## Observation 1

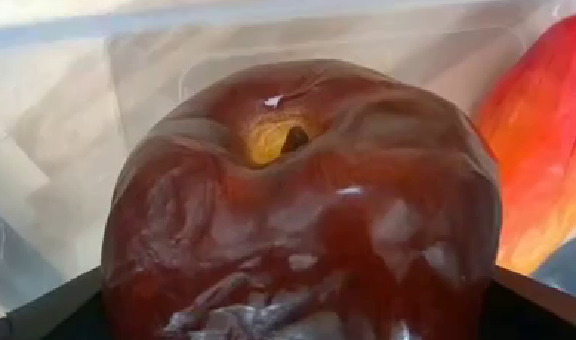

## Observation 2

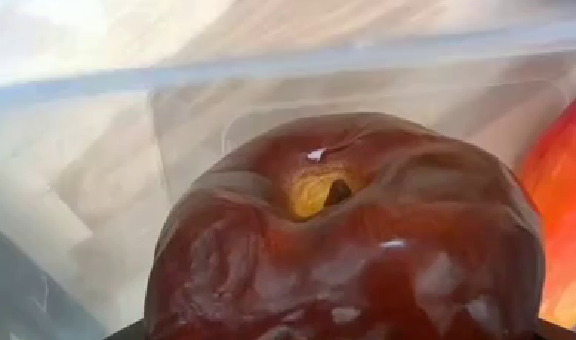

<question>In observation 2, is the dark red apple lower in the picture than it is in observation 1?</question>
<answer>yes</answer>
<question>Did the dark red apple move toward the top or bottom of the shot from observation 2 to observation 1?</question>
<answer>top</answer>
